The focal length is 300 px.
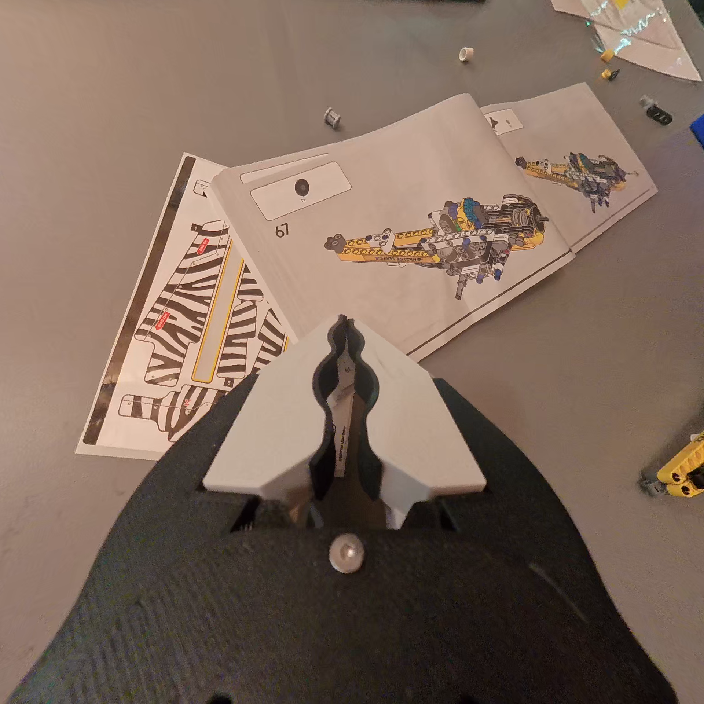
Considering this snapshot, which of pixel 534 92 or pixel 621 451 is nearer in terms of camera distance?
pixel 621 451

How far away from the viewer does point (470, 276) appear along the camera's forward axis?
7.09 inches

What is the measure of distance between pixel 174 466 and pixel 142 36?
8.81 inches

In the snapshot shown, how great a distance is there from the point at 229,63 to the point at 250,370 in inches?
7.02

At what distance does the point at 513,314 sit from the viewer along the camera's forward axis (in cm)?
19.4

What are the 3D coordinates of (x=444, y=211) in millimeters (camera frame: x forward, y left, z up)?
(182, -57, 87)

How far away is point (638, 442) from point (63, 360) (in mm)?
327

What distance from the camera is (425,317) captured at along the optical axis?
0.168m

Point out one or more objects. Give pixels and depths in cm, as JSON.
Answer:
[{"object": "desk", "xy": [114, 76], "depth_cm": 14.7}, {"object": "open booklet", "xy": [400, 228], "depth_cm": 17.4}]

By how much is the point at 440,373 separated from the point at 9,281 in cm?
19.6

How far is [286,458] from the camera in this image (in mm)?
70

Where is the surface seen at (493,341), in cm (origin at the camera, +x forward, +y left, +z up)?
(18.4, -8.8, 0.6)

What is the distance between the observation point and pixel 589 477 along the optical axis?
184 millimetres

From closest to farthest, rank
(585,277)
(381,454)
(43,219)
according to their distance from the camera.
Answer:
(381,454), (43,219), (585,277)

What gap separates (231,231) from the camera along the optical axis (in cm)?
14.8

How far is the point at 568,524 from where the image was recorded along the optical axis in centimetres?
5.8

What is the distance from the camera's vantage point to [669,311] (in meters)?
0.247

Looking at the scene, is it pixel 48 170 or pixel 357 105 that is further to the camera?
pixel 357 105
